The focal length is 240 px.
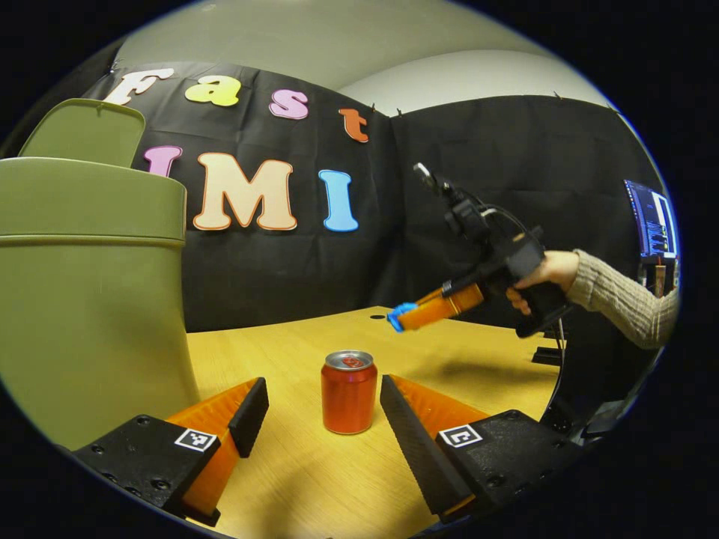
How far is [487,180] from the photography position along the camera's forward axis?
0.870 meters

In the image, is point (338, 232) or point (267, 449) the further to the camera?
point (338, 232)

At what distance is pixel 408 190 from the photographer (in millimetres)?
1072

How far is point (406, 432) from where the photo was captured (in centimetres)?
8.6

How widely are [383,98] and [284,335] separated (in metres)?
1.717

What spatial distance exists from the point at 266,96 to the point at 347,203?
2.114 ft

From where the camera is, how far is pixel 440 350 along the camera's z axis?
49.8cm

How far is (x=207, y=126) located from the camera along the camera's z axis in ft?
1.749

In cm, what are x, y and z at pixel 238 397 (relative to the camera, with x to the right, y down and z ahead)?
(-6.2, 7.9, 10.0)

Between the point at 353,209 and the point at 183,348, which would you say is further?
the point at 353,209

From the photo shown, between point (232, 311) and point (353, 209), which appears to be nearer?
point (232, 311)

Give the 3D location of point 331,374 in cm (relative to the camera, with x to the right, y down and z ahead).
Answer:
(-2.3, 11.1, 20.2)

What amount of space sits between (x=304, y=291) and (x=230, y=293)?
0.255 metres

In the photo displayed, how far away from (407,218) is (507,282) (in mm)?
882

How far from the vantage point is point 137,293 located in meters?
0.081

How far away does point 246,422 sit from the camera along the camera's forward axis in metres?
0.083

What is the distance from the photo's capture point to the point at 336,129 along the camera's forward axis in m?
0.916
